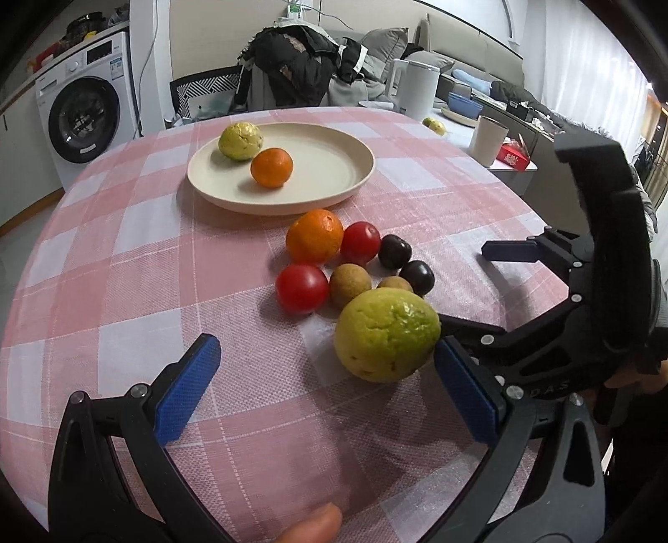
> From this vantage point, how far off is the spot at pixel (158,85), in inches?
About 33.5 in.
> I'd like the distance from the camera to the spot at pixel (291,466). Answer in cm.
About 9.8 cm.
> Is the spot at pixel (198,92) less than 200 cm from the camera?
Yes.
